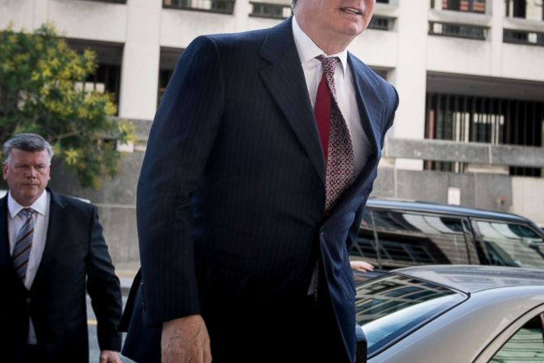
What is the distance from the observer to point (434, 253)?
7.78 m

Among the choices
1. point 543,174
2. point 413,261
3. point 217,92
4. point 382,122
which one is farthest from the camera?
point 543,174

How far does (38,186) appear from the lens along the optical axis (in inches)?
159

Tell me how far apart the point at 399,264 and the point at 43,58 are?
11.7 metres

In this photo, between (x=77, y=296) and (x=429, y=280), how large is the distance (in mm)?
1797

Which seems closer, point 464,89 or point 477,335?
point 477,335

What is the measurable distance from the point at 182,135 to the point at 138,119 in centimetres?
1866

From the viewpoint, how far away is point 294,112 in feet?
7.40

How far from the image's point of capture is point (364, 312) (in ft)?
13.7

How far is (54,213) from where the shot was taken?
13.0ft

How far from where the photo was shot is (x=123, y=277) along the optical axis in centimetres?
1774

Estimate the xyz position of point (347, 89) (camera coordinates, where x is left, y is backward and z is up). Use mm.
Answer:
(-237, -2532, 286)

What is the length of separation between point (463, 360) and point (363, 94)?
4.94 feet

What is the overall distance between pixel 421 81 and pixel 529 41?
4.26 metres

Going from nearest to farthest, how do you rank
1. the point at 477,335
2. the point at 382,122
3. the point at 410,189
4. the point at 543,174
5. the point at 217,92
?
the point at 217,92, the point at 382,122, the point at 477,335, the point at 410,189, the point at 543,174

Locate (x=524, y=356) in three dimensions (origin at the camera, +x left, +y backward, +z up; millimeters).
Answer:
(-1117, -3626, -775)

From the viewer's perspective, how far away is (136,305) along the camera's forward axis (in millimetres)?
2363

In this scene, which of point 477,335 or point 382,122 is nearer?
point 382,122

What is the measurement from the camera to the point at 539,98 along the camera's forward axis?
88.6 feet

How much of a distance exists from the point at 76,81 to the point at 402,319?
50.7 ft

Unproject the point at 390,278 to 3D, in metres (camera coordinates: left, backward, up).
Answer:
(-0.68, -4.69, -0.56)

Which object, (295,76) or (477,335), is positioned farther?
(477,335)

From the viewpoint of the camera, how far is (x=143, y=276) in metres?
2.15
